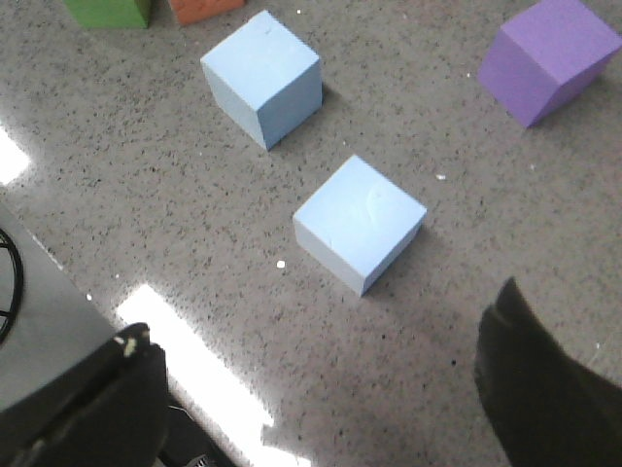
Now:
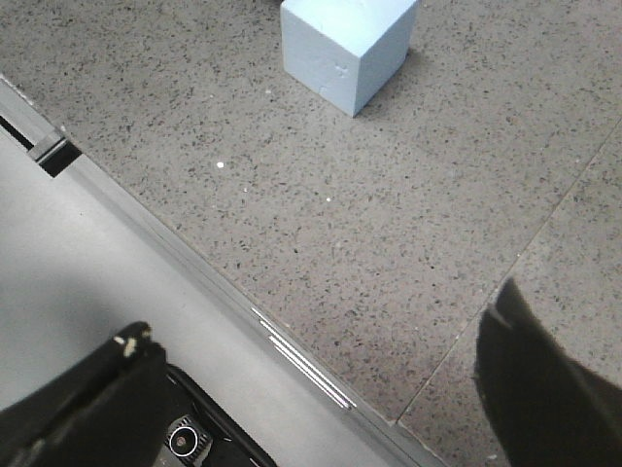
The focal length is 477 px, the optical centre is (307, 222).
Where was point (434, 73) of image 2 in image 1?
[443, 252]
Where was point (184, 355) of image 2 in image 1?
hidden
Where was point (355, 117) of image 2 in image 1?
[362, 297]
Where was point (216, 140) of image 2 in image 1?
[229, 317]
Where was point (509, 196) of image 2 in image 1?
hidden
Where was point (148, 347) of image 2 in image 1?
on the gripper
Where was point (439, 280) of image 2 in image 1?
out of view
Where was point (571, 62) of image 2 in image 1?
[581, 246]
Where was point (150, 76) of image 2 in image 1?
[171, 244]
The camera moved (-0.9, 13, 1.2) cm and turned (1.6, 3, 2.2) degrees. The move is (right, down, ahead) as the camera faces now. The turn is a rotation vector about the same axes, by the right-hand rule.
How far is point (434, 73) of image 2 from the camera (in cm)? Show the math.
In image 1: (443, 252)
Lens distortion: small
Corrected for the turn = (443, 252) rotated by (-1.6, -3, -2.2) degrees = (418, 260)
Disparity in y = 260 - 73 = 187 px
Pixels from centre = 260 - 222 = 38 px
Depth = (focal length * move down - pixels from centre * move ahead) / disparity = (477 * 13 - 38 * 1.2) / 187 = (6201 - 45.6) / 187 = 6155.4 / 187 = 32.9 cm
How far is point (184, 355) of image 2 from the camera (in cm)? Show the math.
In image 1: hidden, so can't triangulate
Estimated depth ≈ 114.3 cm
